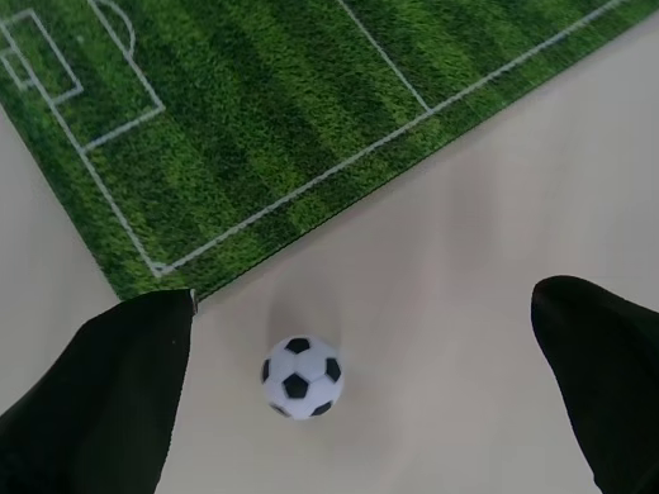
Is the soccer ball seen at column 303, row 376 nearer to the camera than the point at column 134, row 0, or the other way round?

The soccer ball seen at column 303, row 376

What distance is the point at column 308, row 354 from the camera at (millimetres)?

Approximately 129 millimetres

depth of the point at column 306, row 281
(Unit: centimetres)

Approximately 15.6 centimetres

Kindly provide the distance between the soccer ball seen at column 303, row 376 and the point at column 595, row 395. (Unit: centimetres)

Approximately 6.9 centimetres

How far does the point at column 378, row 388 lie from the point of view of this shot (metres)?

Approximately 0.145 metres

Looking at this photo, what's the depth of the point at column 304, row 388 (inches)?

Approximately 4.9 inches

